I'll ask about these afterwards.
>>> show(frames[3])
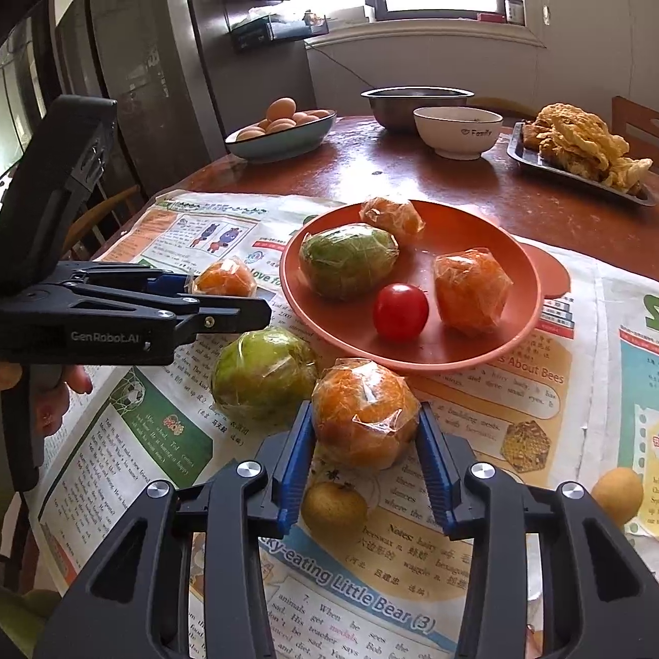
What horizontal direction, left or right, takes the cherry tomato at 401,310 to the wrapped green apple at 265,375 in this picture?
left
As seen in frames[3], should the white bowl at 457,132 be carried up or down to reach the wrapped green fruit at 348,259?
down
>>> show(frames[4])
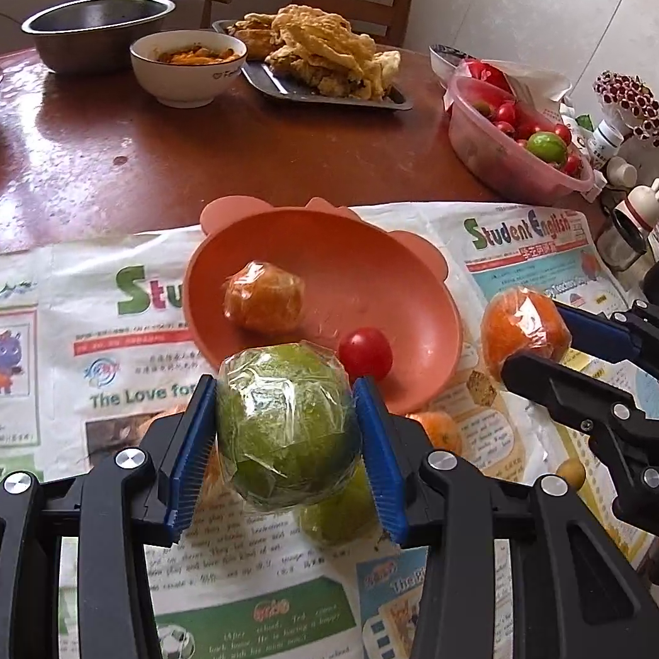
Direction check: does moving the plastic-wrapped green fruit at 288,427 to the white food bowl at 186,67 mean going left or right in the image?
left
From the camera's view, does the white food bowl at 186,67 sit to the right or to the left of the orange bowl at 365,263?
left
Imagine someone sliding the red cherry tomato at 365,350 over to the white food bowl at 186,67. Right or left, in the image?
left
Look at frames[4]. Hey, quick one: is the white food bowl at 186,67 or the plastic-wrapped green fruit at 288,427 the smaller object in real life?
plastic-wrapped green fruit
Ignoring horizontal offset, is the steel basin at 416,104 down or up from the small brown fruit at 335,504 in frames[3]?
up
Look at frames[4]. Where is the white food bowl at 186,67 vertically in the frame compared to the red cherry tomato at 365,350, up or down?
up
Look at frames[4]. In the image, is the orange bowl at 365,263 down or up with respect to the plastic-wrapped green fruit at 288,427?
up
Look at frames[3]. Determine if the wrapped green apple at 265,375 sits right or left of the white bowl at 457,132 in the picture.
left
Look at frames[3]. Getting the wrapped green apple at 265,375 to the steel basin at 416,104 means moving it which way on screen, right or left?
right
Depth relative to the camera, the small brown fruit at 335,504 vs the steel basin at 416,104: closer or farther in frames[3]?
closer
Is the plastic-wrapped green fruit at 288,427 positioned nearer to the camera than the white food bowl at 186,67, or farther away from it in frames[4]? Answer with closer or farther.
closer
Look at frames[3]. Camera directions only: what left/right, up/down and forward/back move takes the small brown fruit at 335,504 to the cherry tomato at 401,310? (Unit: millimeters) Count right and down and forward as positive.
[28, -72, 49]
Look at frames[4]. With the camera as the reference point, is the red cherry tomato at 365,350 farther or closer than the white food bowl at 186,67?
closer
